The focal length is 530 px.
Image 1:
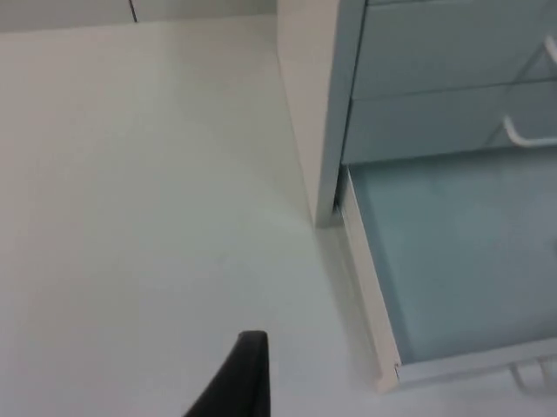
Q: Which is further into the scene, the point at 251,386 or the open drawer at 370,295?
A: The open drawer at 370,295, I'd say.
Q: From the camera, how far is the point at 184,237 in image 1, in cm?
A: Depth: 50.5 cm.
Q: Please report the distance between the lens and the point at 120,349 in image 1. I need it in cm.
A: The depth is 44.7 cm.
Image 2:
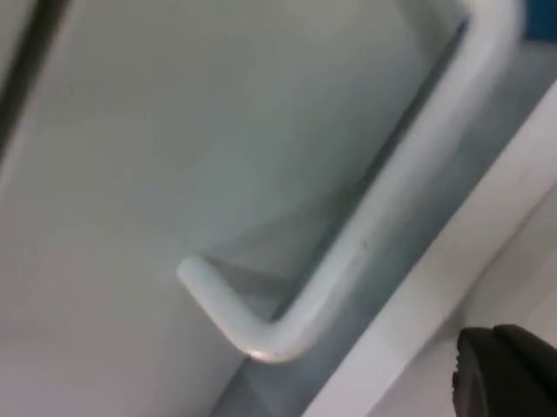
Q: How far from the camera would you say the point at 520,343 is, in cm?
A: 10.6 cm or so.
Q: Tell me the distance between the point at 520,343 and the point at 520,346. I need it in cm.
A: roughly 0.1 cm
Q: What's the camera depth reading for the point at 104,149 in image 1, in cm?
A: Depth: 56.3 cm.
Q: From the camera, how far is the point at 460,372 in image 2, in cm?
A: About 11.6 cm.
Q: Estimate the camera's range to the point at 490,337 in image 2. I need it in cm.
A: Its depth is about 11.0 cm.
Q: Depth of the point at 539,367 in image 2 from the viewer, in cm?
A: It's roughly 9.7 cm from the lens.
